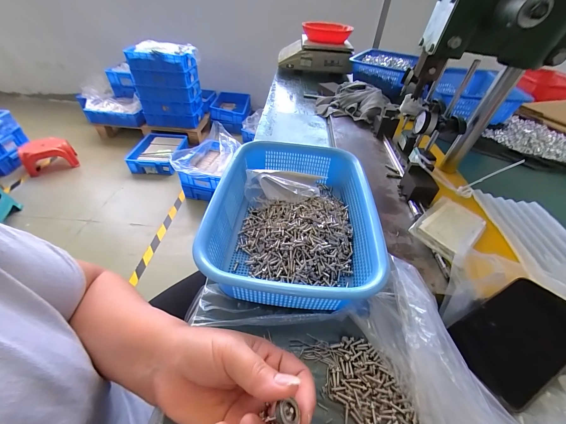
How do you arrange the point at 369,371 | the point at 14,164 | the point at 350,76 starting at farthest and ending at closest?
the point at 14,164 > the point at 350,76 > the point at 369,371

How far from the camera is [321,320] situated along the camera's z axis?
275 millimetres

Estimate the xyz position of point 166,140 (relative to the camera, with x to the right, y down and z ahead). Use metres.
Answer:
(-0.955, -0.589, 2.021)

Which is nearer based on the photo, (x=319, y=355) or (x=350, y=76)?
(x=319, y=355)

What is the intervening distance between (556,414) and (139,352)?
0.363 meters

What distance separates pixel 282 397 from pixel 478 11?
0.461m

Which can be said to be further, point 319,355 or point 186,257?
point 186,257

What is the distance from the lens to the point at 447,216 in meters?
0.378

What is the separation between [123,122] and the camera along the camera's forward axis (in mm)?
2203

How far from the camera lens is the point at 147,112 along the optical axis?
2144mm

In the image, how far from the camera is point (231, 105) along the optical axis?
8.854ft

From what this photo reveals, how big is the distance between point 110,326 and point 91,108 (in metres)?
2.730

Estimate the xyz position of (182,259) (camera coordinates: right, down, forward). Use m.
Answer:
(-0.523, 0.245, 1.277)

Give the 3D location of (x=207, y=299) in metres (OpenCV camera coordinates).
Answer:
(-0.089, 0.103, 0.289)

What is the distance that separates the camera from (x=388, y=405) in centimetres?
22.4

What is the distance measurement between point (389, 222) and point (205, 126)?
2212mm

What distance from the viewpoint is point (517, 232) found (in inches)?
15.37

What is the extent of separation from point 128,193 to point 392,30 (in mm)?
1821

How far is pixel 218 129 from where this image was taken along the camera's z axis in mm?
1783

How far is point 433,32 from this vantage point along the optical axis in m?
0.356

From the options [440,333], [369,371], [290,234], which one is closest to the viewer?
[440,333]

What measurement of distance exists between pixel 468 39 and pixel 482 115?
154 mm

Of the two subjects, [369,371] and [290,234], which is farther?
[290,234]
